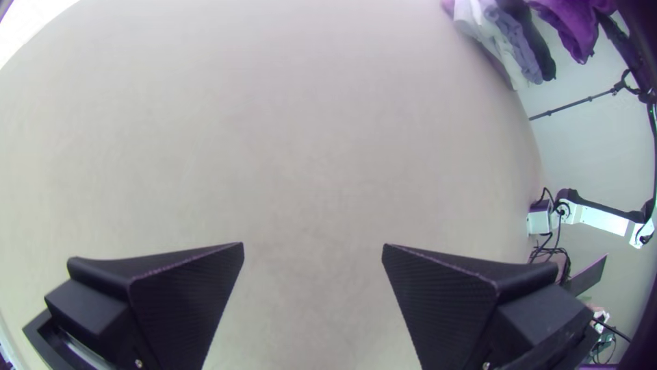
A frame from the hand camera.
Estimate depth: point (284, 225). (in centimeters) 18.2cm
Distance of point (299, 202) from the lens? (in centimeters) 18.8cm
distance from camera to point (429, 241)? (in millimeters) 234mm
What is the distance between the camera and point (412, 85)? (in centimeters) 26.0cm
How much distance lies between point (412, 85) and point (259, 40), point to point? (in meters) 0.191m
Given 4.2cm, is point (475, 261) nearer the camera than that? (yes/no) no
